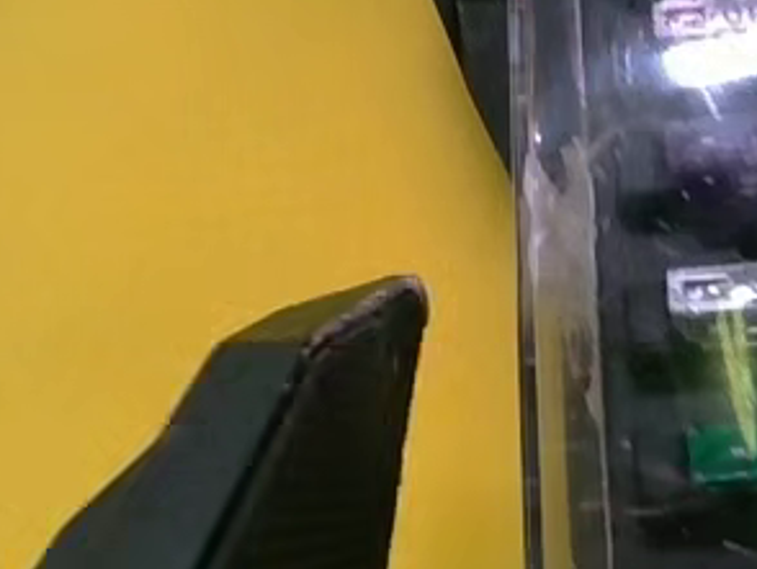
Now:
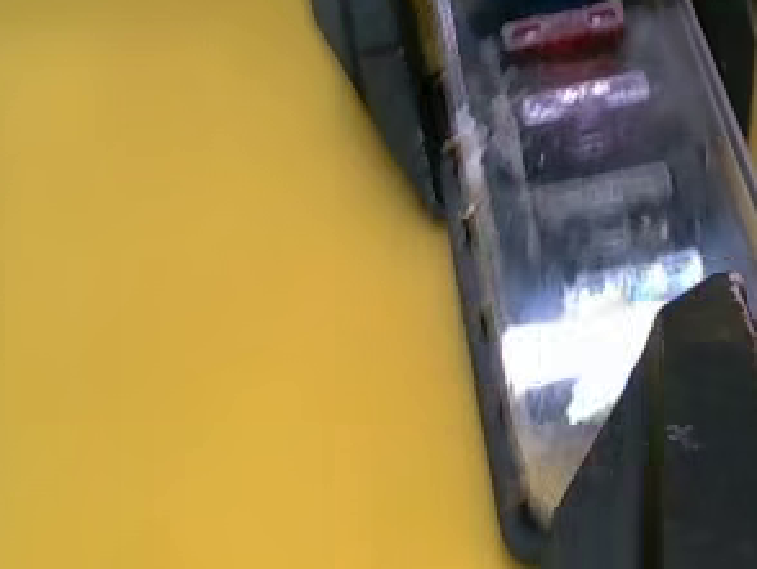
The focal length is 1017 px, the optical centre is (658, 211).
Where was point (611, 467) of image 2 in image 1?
on the gripper
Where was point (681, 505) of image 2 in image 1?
on the gripper
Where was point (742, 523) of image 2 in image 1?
on the gripper
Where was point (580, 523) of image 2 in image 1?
on the gripper
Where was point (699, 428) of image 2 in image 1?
on the gripper
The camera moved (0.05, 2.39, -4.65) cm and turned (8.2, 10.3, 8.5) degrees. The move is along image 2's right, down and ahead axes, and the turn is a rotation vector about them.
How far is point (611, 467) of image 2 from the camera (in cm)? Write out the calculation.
In image 1: it moves with the camera, so can't triangulate
Depth ≈ 7.0 cm
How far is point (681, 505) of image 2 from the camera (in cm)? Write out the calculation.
In image 1: it moves with the camera, so can't triangulate
Depth ≈ 6.3 cm
